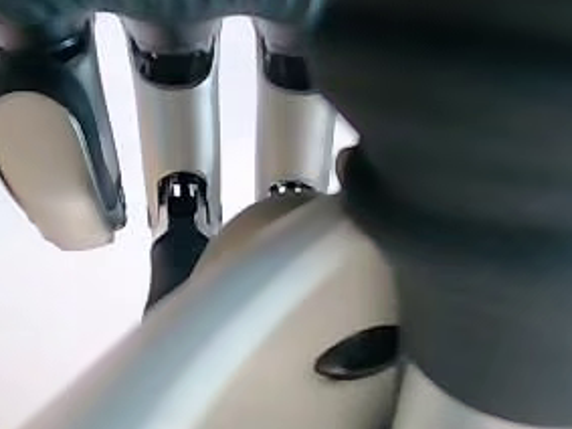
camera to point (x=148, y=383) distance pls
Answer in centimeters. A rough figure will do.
6 cm
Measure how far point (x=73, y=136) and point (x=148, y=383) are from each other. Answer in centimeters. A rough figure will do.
5 cm
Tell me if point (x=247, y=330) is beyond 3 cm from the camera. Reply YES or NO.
YES
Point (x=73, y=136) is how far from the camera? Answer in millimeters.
91 mm
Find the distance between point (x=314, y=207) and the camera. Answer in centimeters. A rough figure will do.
7 cm
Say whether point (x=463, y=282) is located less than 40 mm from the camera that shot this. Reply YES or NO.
NO
